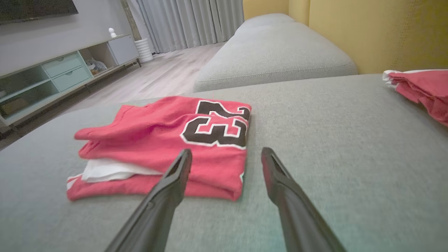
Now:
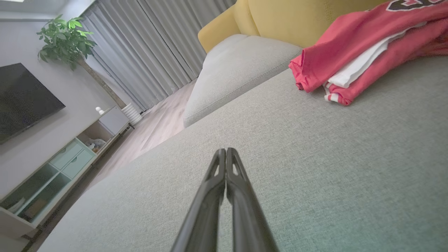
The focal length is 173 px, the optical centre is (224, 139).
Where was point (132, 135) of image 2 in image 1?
[136, 72]
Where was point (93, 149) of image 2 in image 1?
[92, 71]
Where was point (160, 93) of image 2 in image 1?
[180, 41]
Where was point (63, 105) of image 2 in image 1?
[76, 11]
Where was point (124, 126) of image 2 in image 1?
[131, 60]
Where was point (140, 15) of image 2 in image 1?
out of view
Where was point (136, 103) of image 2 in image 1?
[152, 41]
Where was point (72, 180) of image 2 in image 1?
[61, 93]
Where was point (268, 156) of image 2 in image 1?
hidden
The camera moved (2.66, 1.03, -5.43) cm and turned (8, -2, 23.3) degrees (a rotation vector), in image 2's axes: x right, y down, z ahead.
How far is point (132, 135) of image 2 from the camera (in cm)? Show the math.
Same point in image 1: (136, 72)
Lens distortion: small
Without the rotation = (136, 72) rotated by (-8, 2, -23.3) degrees = (132, 135)
Disparity in x = 132 − 132 = 0 px, too small to triangulate
Depth by eye ≈ 262.3 cm
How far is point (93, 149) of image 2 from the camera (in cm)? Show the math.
Same point in image 1: (92, 71)
Lens distortion: small
Without the rotation = (92, 71) rotated by (-8, 2, -23.3) degrees = (93, 151)
Disparity in y = 151 − 149 = 2 px, too small to triangulate
Depth by eye ≈ 232.2 cm
